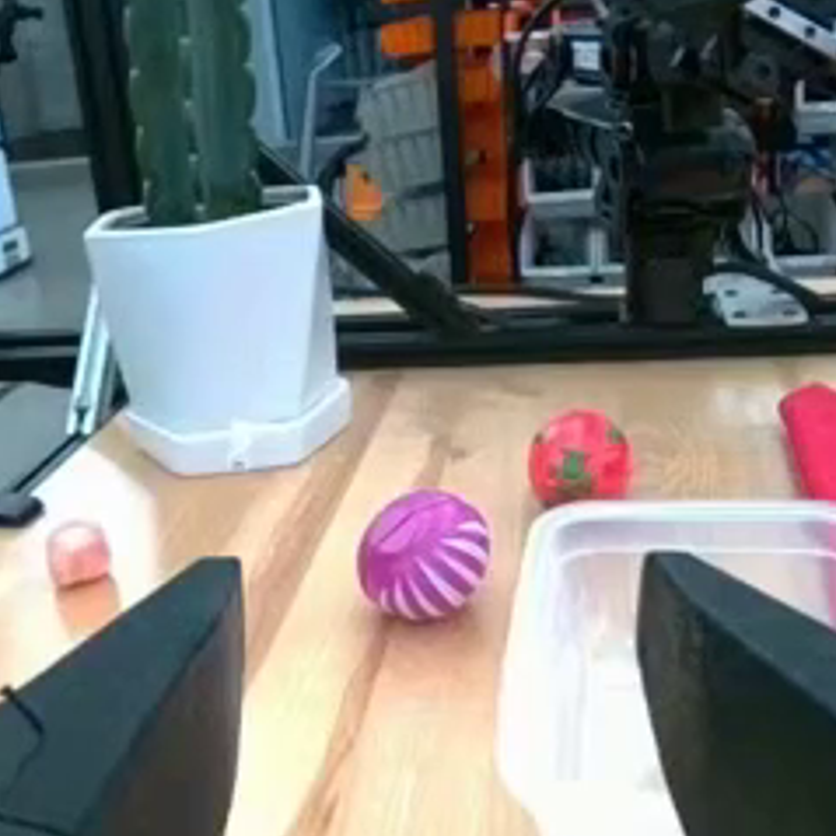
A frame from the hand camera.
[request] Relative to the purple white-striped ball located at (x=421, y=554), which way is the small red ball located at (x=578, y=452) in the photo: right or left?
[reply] right
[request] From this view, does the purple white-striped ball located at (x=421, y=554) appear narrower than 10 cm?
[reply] yep
